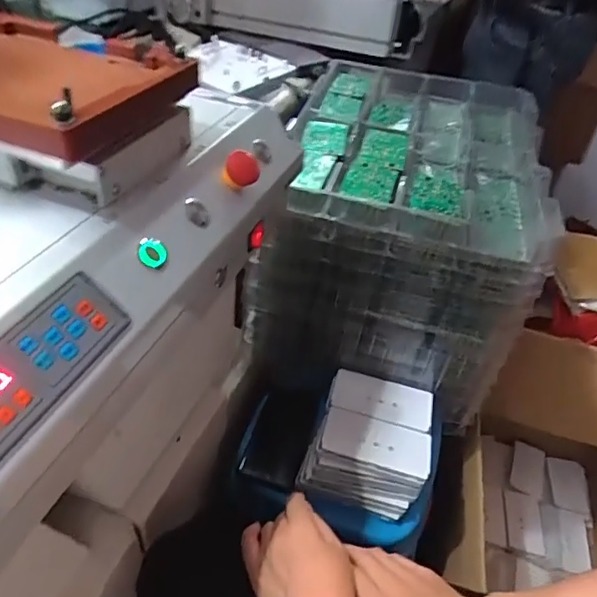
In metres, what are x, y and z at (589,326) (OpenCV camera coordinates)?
(0.606, 0.058, 1.102)

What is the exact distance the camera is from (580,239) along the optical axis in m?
1.130

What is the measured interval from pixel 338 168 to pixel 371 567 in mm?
446

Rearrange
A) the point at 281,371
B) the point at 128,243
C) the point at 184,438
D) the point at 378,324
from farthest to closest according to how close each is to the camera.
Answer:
the point at 281,371 → the point at 378,324 → the point at 184,438 → the point at 128,243

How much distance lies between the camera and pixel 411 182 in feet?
2.252

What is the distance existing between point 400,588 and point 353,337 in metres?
0.338

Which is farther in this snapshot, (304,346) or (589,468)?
(589,468)

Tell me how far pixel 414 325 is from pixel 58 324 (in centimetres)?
49.3

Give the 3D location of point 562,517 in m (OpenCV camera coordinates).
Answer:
(0.572, 0.474, 1.144)

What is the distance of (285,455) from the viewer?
42.37 inches

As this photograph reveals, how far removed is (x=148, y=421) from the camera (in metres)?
0.599

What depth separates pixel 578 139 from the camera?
137.2 centimetres

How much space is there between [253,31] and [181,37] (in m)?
0.175

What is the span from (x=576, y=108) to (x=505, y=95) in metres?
0.505

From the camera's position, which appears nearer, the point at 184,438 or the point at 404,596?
the point at 404,596

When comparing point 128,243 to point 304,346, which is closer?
point 128,243

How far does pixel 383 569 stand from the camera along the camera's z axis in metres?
0.466

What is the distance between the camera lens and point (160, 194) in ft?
1.284

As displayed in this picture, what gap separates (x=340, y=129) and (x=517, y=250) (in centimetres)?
30.8

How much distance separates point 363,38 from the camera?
1.034 metres

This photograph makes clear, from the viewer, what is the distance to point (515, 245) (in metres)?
0.613

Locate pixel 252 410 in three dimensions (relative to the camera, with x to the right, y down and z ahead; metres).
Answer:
(-0.069, 0.169, 0.801)

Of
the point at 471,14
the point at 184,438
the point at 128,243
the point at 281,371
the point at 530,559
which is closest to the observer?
the point at 128,243
